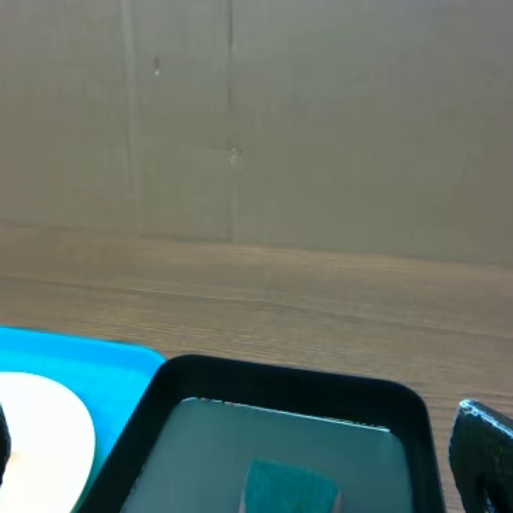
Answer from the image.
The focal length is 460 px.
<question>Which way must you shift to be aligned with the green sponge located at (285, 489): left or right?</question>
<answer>right</answer>
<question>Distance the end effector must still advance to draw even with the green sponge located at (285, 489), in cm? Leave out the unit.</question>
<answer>11.0</answer>
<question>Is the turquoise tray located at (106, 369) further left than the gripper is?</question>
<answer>Yes</answer>
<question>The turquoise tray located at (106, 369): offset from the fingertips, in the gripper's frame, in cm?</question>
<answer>left by 10.7, then down by 18.7, then forward by 25.2</answer>
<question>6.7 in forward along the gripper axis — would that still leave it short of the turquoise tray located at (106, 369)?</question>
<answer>Yes</answer>
